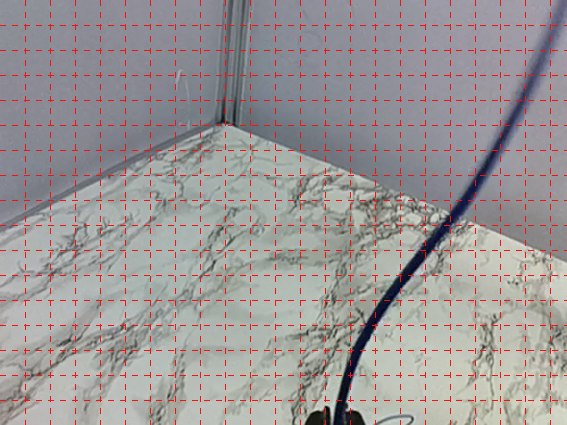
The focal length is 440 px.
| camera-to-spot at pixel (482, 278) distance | 0.441 m |
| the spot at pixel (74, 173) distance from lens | 0.536 m |
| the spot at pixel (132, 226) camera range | 0.469 m |
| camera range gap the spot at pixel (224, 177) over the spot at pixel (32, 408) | 0.298 m |
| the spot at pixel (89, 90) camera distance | 0.506 m |
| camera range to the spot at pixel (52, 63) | 0.443 m |
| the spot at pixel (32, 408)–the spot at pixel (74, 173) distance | 0.340 m |
